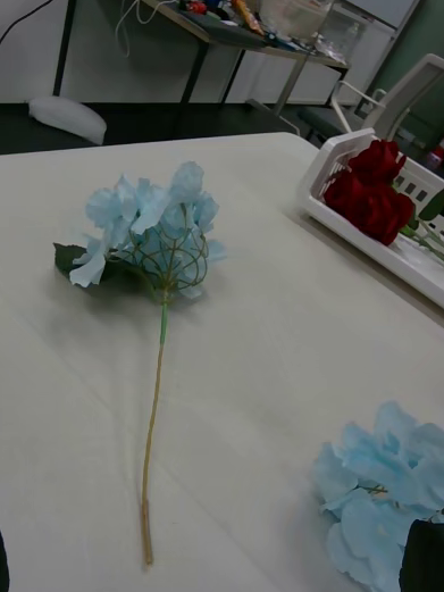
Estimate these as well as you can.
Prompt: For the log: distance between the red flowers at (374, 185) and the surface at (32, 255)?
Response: It's about 54.0 cm.

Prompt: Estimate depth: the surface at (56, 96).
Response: 231.1 cm, roughly.

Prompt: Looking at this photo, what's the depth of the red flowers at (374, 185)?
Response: It's 72.4 cm away.

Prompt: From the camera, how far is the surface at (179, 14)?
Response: Around 177.7 cm.

